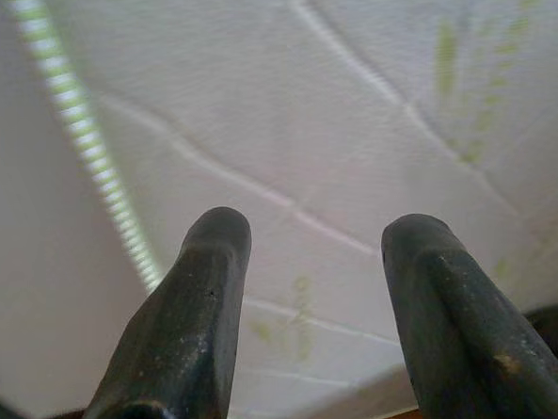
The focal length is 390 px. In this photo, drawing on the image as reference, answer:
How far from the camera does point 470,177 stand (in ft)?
1.017

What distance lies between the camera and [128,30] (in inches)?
7.56

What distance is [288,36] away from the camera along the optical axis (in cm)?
20.8

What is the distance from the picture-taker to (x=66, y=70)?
201mm

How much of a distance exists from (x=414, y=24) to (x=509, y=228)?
0.843 ft

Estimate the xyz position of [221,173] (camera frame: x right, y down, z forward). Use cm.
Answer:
(-3.9, -2.4, 25.9)

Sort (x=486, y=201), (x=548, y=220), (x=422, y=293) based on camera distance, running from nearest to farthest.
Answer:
(x=422, y=293) → (x=486, y=201) → (x=548, y=220)

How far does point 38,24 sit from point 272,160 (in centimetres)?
14.5

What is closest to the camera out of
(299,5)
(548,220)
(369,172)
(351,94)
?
(299,5)

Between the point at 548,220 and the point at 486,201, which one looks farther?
the point at 548,220

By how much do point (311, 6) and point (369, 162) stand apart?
0.116 meters

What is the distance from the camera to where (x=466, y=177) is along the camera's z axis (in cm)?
30.9

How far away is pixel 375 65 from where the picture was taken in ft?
0.746

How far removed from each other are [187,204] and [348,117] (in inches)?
4.97

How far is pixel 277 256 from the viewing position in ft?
1.072

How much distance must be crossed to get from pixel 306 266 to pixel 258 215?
0.083 m

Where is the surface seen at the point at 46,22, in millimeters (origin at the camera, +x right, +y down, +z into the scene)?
(-112, -90, 185)

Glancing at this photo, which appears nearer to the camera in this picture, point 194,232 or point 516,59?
point 194,232

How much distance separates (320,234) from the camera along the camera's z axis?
31.9 cm

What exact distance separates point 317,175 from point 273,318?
0.596 ft

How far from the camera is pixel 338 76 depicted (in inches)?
8.97

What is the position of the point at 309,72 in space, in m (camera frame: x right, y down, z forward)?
(0.018, -0.080, 0.224)

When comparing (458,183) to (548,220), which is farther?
(548,220)
